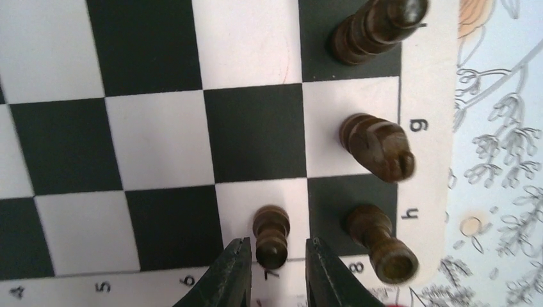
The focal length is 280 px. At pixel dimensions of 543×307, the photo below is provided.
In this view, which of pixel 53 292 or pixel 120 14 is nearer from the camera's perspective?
pixel 120 14

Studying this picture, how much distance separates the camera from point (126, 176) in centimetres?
11.0

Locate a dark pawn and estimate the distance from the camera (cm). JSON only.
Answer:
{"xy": [271, 224], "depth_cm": 10.5}

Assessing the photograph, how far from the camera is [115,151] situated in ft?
0.354

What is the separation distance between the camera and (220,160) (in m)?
0.110

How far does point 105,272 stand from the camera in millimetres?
120

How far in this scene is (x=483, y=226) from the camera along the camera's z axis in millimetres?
120

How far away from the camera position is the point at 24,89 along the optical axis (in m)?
0.102

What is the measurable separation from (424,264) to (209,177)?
102 mm

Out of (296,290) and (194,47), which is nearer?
(194,47)

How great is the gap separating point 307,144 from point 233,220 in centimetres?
4.4

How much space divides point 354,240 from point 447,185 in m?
0.045

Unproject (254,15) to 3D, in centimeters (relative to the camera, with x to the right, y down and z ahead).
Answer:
(-0.6, -4.9, 9.8)

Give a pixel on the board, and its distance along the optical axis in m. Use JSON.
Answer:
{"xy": [161, 141], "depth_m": 0.107}

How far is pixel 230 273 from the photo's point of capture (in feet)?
0.220

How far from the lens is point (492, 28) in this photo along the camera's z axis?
0.332 feet

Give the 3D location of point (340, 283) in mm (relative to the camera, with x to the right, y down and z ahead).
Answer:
(15, 29, 61)

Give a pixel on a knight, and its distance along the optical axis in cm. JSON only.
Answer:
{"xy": [377, 147], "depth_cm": 7.7}

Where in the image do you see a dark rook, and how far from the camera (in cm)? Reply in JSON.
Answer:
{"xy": [377, 242], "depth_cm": 9.4}
